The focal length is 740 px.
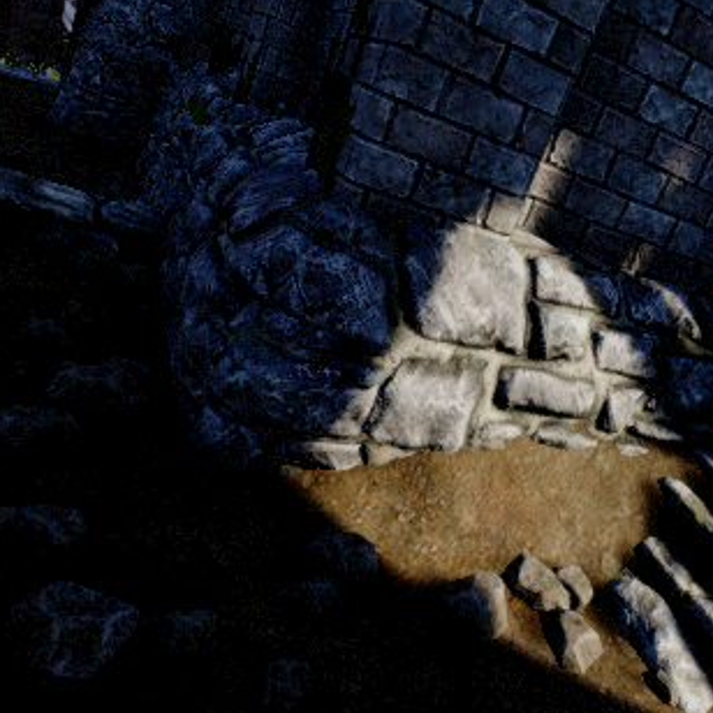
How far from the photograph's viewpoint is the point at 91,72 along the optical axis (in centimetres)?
1090

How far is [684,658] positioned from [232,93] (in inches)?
212

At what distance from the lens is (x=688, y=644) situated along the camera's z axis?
9.41 feet

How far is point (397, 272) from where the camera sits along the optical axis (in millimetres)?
3115

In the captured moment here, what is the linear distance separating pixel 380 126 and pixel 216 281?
1017mm

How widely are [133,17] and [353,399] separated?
9619 mm

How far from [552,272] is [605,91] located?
3.04ft

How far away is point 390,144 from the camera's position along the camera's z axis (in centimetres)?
306

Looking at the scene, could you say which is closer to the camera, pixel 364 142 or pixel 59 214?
pixel 364 142

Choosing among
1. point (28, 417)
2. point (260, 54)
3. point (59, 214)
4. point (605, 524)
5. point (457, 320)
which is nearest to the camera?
point (28, 417)

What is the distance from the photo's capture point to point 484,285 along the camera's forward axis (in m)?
3.26

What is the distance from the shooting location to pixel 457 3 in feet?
9.47

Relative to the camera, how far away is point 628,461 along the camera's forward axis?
12.2 ft

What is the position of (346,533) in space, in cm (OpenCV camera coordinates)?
(-2, 65, 275)

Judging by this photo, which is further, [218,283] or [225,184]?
[225,184]

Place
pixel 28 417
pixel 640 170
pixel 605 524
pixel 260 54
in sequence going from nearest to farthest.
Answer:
1. pixel 28 417
2. pixel 605 524
3. pixel 640 170
4. pixel 260 54

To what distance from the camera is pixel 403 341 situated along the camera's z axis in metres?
3.10

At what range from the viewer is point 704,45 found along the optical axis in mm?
3518

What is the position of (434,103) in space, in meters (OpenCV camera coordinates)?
(0.33, -1.04, 3.03)

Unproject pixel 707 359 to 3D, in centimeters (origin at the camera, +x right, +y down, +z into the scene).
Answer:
(197, 2, 390)

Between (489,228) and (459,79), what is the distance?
0.66 meters

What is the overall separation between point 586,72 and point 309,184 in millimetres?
1428

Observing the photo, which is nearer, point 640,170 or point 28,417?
point 28,417
